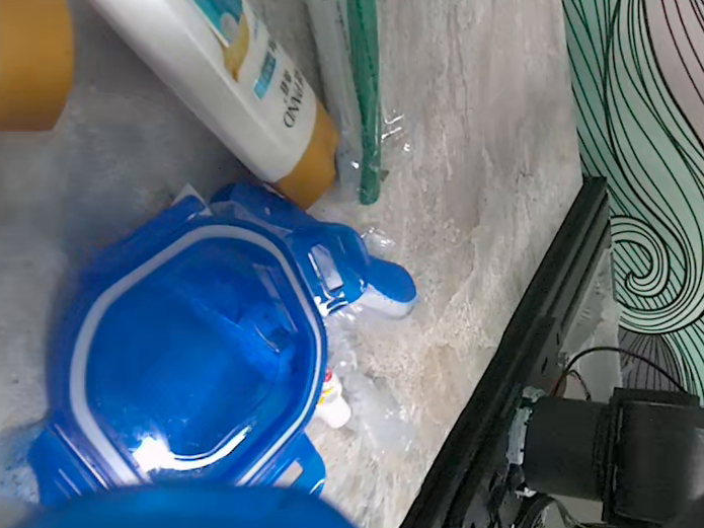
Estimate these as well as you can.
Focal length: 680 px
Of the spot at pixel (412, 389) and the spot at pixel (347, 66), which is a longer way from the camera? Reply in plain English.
The spot at pixel (412, 389).

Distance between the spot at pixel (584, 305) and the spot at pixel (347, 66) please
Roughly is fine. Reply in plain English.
It comes to 40 cm.

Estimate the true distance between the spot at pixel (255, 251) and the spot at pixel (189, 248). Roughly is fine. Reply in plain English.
I'd say 2 cm.

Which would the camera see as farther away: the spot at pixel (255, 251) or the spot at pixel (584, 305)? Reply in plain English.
It's the spot at pixel (584, 305).

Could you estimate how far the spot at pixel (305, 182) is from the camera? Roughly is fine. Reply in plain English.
I'd say 24 cm.

